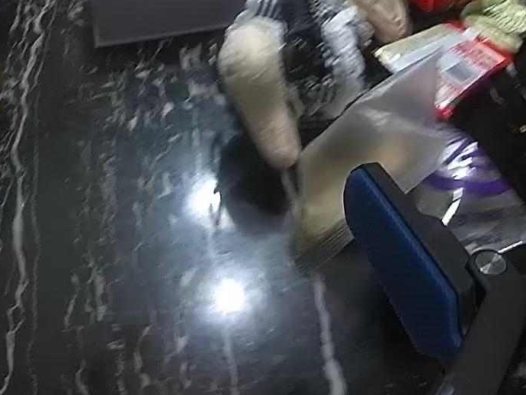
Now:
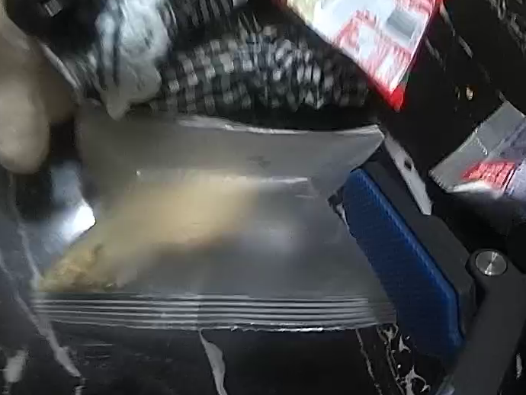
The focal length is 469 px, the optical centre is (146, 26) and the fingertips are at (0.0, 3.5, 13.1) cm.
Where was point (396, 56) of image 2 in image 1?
[448, 91]
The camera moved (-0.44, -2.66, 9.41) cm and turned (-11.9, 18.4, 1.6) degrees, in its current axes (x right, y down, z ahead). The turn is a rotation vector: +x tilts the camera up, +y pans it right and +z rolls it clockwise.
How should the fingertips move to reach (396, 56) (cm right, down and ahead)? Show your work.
Same point in image 1: (448, 91)
Lens distortion: too large to triangulate
Depth by eye ≈ 15.2 cm
Right of the camera ≈ 9.0 cm
Down from the camera ≈ 1.1 cm
Offset = (right, down, depth) - fingertips = (9.0, 1.1, 15.2) - (0.0, 3.5, 13.1) = (9.0, -2.4, 2.1) cm
Between the fingers? no
